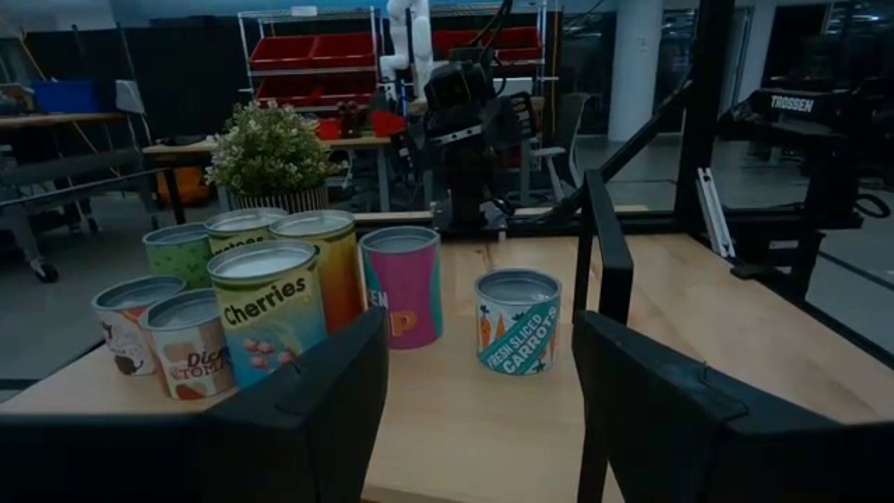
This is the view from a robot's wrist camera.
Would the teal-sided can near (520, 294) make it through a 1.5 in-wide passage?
no
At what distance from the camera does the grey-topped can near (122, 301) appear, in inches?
13.8 in
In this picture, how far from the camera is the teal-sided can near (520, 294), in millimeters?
343 mm
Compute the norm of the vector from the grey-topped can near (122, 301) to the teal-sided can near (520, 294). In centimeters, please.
31.0 cm
